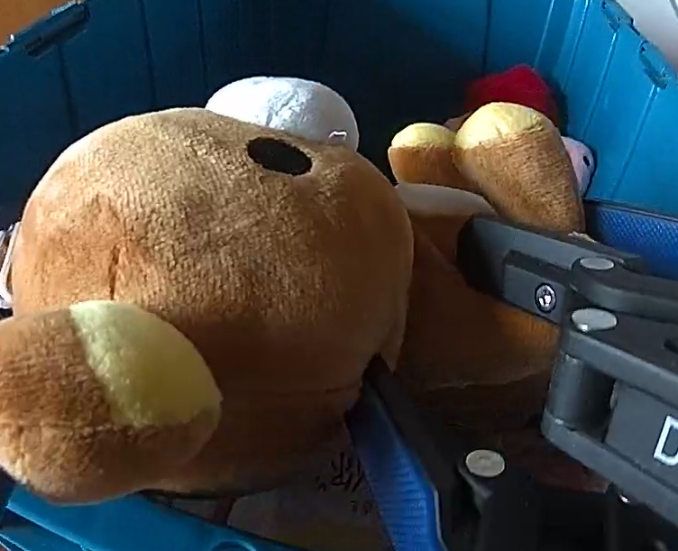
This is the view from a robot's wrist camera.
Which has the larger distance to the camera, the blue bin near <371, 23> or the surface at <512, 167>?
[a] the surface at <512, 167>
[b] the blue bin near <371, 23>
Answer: [b]
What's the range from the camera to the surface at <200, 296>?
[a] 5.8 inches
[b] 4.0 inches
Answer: [b]
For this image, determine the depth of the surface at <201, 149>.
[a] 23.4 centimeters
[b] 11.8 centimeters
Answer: [b]
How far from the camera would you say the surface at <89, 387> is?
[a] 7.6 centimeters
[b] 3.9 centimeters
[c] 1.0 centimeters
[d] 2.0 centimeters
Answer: [a]
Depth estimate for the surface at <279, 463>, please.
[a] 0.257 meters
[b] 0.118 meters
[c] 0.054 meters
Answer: [b]
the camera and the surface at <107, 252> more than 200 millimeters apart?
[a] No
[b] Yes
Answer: [a]
